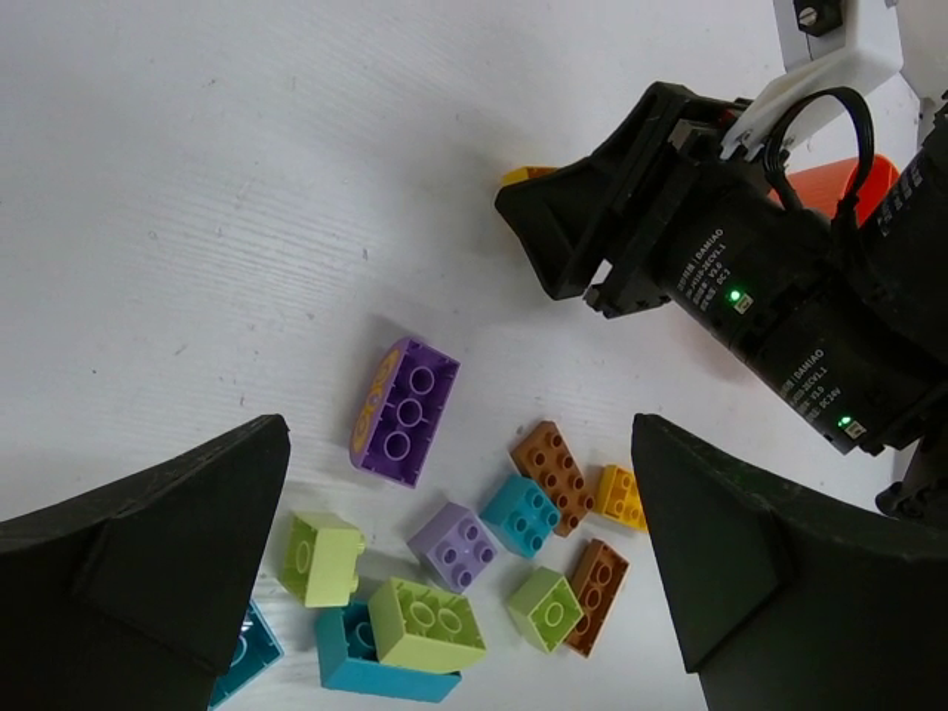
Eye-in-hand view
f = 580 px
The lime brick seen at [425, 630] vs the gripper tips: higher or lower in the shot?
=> Lower.
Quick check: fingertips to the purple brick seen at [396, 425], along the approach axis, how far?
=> 6.5 centimeters.
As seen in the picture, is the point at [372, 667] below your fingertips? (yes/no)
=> Yes.
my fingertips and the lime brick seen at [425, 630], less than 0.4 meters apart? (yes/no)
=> yes
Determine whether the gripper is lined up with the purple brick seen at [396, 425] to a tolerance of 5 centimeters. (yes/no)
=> no
